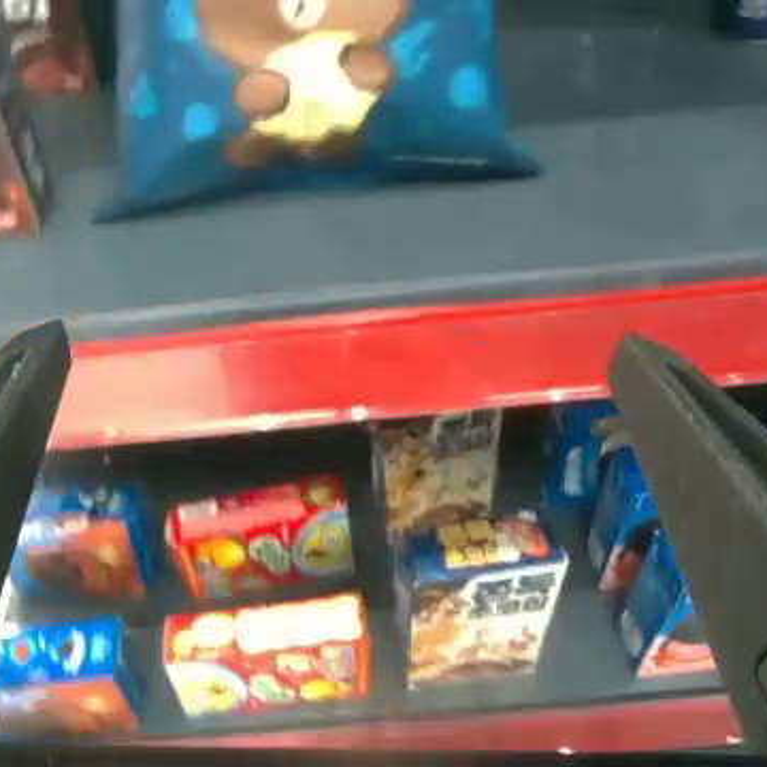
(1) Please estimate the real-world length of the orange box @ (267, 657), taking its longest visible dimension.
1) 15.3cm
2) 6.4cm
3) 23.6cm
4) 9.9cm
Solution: 1
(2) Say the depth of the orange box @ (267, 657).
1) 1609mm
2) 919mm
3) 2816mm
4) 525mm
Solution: 4
